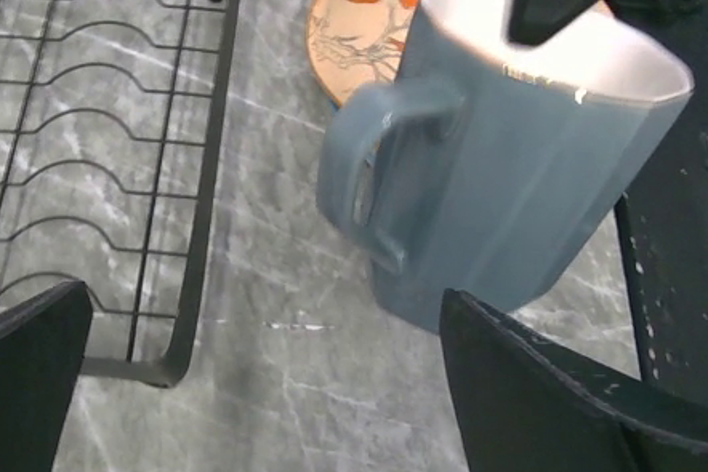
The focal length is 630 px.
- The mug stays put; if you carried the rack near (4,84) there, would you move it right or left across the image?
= right
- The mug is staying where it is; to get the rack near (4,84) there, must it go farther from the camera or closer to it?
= closer
